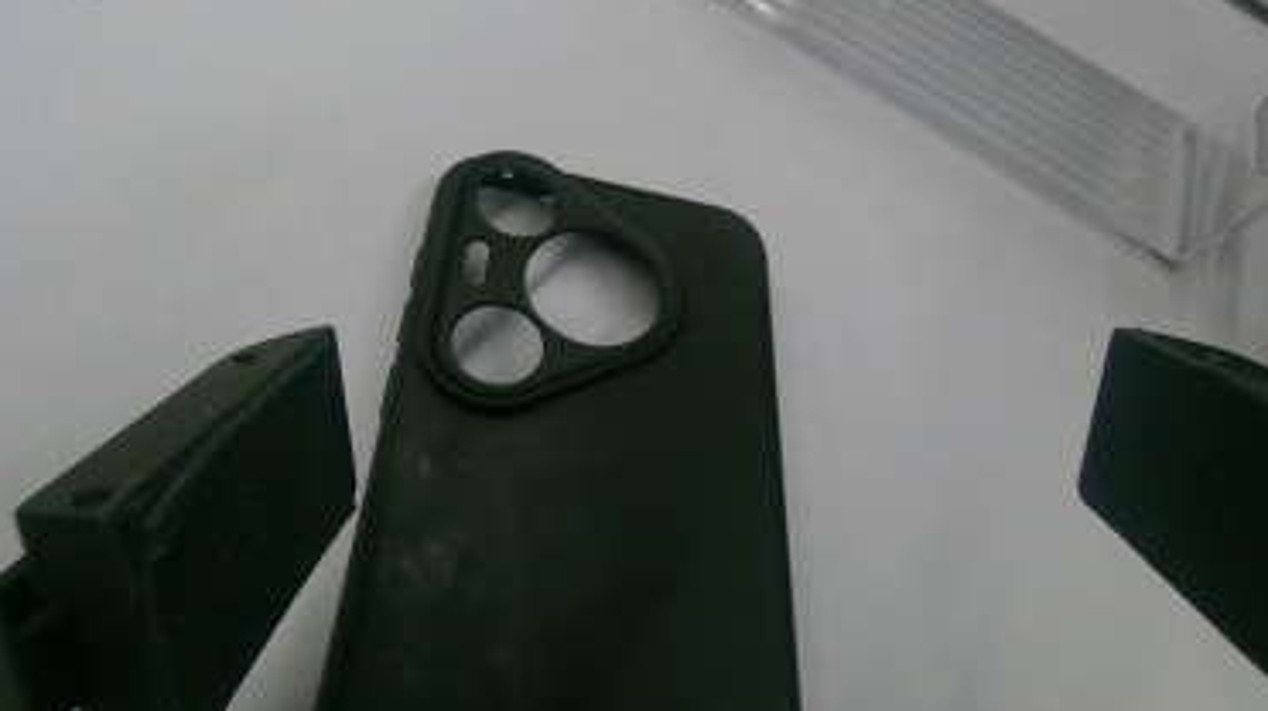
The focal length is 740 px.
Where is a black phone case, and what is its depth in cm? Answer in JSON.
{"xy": [569, 603], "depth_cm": 12.3}
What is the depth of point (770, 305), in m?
0.17
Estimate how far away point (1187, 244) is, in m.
0.24
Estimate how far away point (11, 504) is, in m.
0.12
